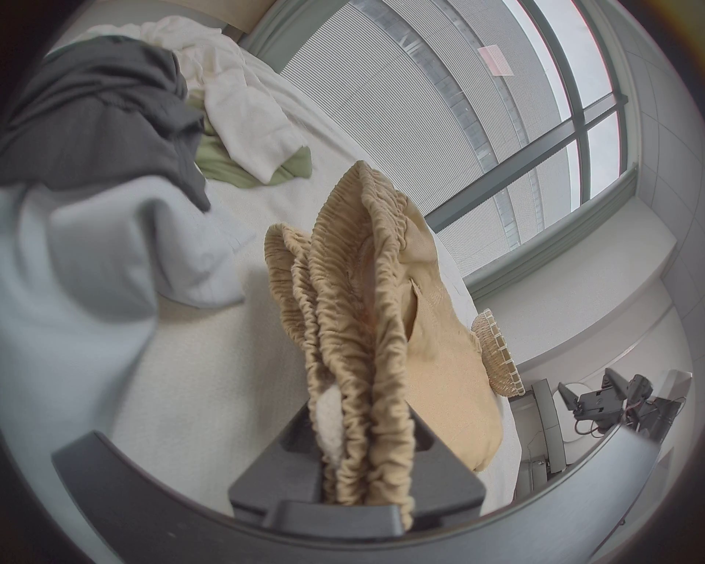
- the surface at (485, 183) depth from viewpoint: 105.6 cm
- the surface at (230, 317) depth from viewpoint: 8.1 cm
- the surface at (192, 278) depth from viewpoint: 5.9 cm
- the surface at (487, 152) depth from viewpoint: 94.7 cm
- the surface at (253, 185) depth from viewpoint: 13.5 cm
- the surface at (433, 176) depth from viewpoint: 110.2 cm
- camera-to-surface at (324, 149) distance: 30.5 cm
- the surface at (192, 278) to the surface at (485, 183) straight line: 156.1 cm
